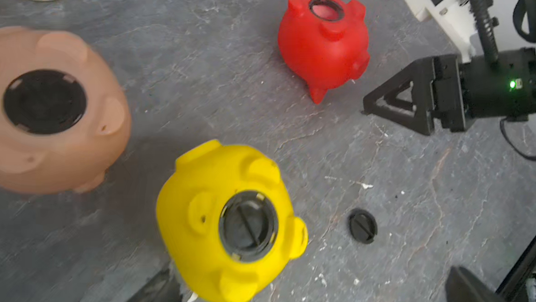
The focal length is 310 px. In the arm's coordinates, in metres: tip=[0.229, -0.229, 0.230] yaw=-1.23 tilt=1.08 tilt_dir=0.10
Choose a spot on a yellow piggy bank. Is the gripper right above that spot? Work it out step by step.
Yellow piggy bank: at (226, 223)
Spot straight below the gripper: (229, 296)
Offset right in the image ≈ -0.006 m
Offset up in the image ≈ 0.042 m
Image right, in the arm's axes = (cos(yaw), sin(yaw)) = (cos(-1.23), sin(-1.23)) = (0.334, -0.942)
Image up, in the arm's axes = (-sin(yaw), cos(yaw)) = (0.942, 0.334)
Move = offset right × image right + offset up × image up = -0.006 × (0.334, -0.942) + 0.042 × (0.942, 0.334) = (0.038, 0.020) m
New position = tip + move = (0.229, -0.229) + (0.038, 0.020) = (0.267, -0.209) m
Distance to move = √(0.038² + 0.020²) = 0.043 m
Lined up (within 0.02 m)? 0.043 ≥ 0.02, so no
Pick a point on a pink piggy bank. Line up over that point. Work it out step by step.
Pink piggy bank: at (32, 108)
Spot straight below the gripper: (229, 296)
Offset right in the image ≈ -0.142 m
Offset up in the image ≈ 0.099 m
Image right, in the arm's axes = (cos(yaw), sin(yaw)) = (cos(-1.23), sin(-1.23)) = (0.334, -0.942)
Image up, in the arm's axes = (-sin(yaw), cos(yaw)) = (0.942, 0.334)
Move = offset right × image right + offset up × image up = -0.142 × (0.334, -0.942) + 0.099 × (0.942, 0.334) = (0.046, 0.167) m
New position = tip + move = (0.229, -0.229) + (0.046, 0.167) = (0.275, -0.062) m
Distance to move = √(0.046² + 0.167²) = 0.173 m
Lined up before the move (within 0.02 m)? 0.173 ≥ 0.02, so no
